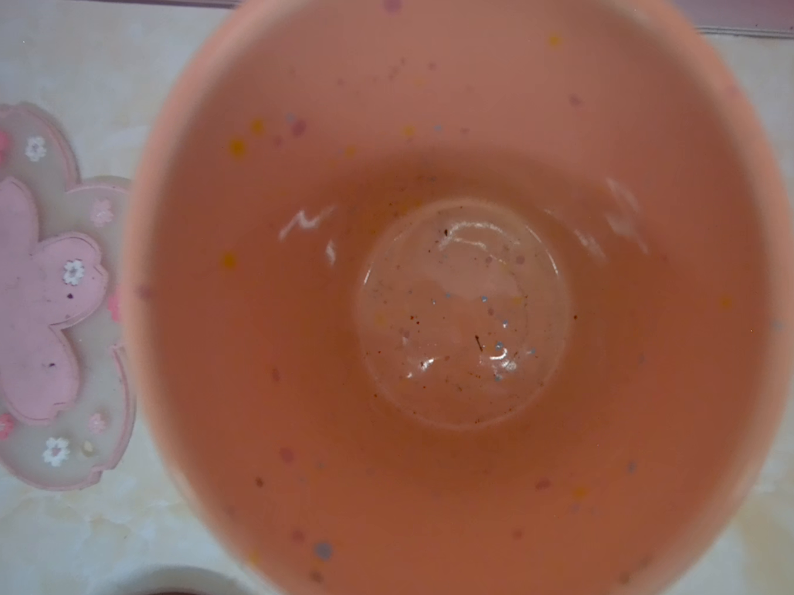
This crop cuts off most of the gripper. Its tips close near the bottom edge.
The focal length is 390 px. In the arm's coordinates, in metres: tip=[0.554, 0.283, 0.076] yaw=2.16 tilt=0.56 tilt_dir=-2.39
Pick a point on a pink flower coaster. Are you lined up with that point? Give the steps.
Pink flower coaster: pixel (6, 359)
Where the gripper would land: (465, 490)
Gap right in the picture ~ -0.193 m
Gap up in the picture ~ 0.048 m
Picture right, in the arm's axes = (cos(yaw), sin(yaw)) = (cos(2.16), sin(2.16)) = (-0.556, 0.831)
Picture up, in the arm's axes = (-sin(yaw), cos(yaw)) = (-0.831, -0.556)
Move = gap right * picture right + gap up * picture up = -0.193 * (-0.556, 0.831) + 0.048 * (-0.831, -0.556) = (0.067, -0.187) m
Target = tip + move = (0.554, 0.283) + (0.067, -0.187) = (0.621, 0.096) m
Distance to move = sqrt(0.067**2 + (-0.187)**2) = 0.199 m
Lined up (within 0.02 m)? 0.199 >= 0.02, so no
